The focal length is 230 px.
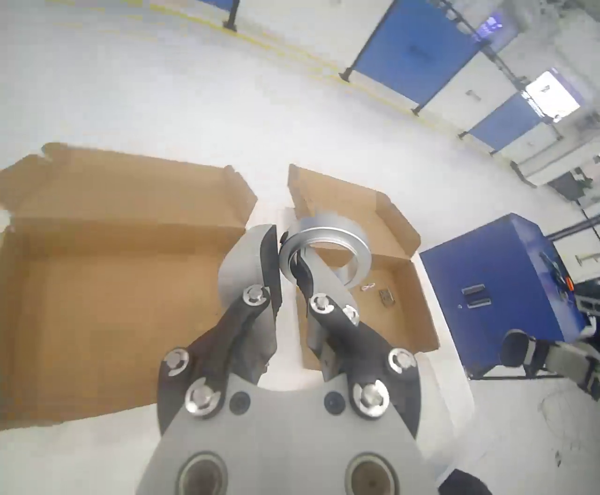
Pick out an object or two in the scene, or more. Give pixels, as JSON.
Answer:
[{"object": "metal ring", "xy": [324, 221]}]

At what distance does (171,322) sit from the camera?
342 mm

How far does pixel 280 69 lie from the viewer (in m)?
2.340

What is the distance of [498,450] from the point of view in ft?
4.658

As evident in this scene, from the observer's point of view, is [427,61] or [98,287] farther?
[427,61]

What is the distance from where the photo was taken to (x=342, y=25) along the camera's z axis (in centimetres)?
235.5

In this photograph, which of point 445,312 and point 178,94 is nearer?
point 445,312

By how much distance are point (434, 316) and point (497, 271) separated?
26.58 inches

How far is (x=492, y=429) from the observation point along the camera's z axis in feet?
4.865

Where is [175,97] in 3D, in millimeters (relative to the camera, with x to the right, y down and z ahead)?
(-814, -1054, 1526)

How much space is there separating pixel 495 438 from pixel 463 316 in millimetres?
1271

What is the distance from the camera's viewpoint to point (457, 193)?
291.4cm

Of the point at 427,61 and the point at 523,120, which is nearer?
the point at 427,61

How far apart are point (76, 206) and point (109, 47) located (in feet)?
6.766

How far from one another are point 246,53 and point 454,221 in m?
2.880

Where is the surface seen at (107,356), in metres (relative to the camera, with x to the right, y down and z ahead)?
(-0.250, 0.148, 0.289)

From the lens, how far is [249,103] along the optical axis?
1845 mm

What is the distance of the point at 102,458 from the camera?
24.4cm
